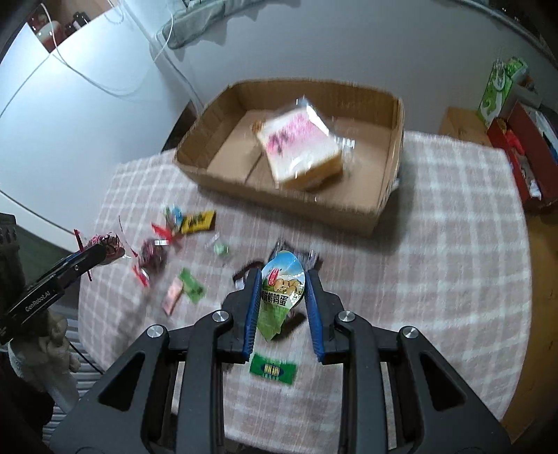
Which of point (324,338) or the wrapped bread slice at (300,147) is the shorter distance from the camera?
Point (324,338)

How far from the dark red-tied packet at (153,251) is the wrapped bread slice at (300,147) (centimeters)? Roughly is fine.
~23 centimeters

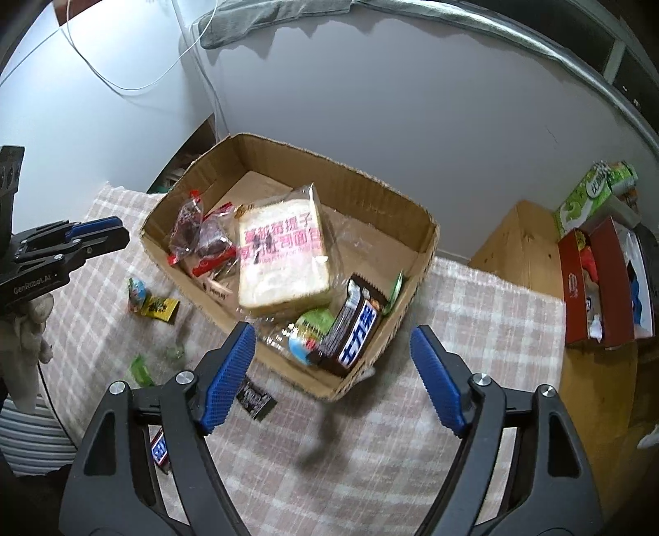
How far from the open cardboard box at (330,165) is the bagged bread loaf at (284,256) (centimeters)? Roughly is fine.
~10 centimeters

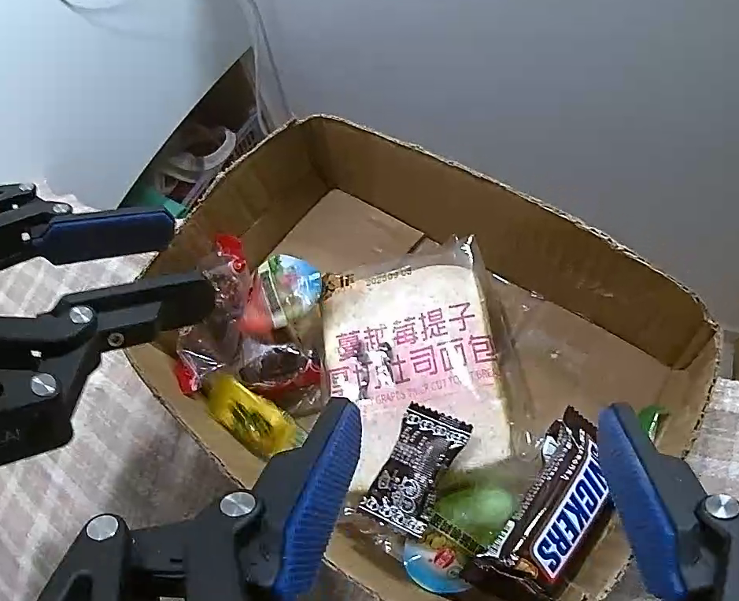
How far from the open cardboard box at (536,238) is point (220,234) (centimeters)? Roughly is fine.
~17 centimeters

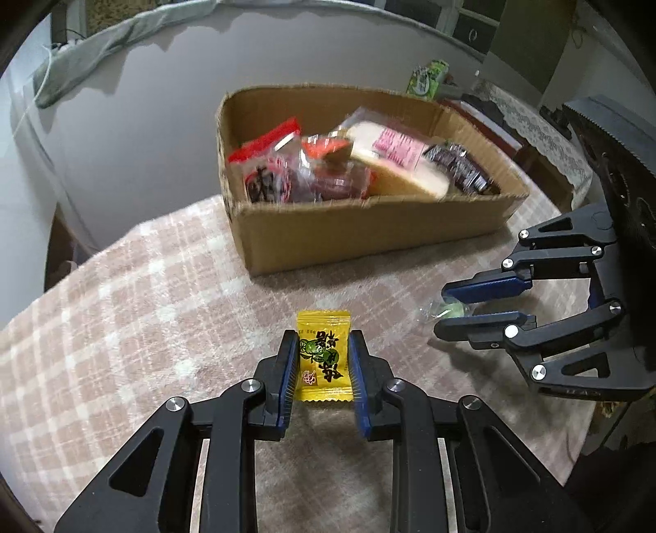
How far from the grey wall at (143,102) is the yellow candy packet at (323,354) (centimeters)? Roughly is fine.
~57 centimeters

